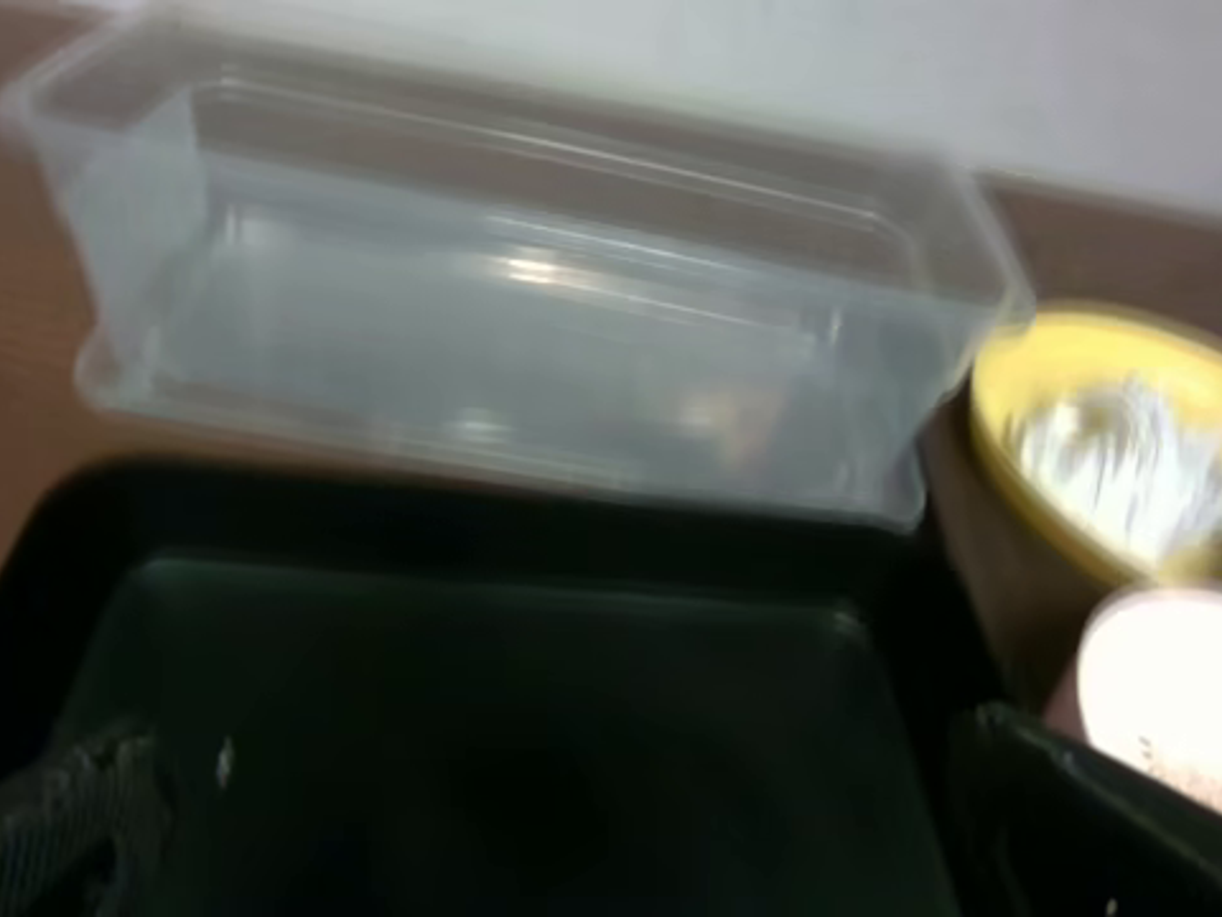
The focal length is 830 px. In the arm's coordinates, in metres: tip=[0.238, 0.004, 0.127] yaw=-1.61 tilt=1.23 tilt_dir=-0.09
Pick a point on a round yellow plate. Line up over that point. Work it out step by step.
Round yellow plate: pixel (1093, 345)
Spot straight below the gripper: below the picture
Error right in the picture ≈ 0.285 m
Error up in the picture ≈ 0.280 m
Picture right, in the arm's axes = (cos(yaw), sin(yaw)) = (cos(-1.61), sin(-1.61)) = (-0.039, -0.999)
Picture up, in the arm's axes = (-sin(yaw), cos(yaw)) = (0.999, -0.039)
Move = error right * picture right + error up * picture up = 0.285 * (-0.039, -0.999) + 0.280 * (0.999, -0.039) = (0.269, -0.296) m
Target = tip + move = (0.238, 0.004) + (0.269, -0.296) = (0.507, -0.292) m
Length of the move = sqrt(0.269^2 + (-0.296)^2) = 0.400 m
Lined up already (within 0.02 m)? 0.400 >= 0.02, so no
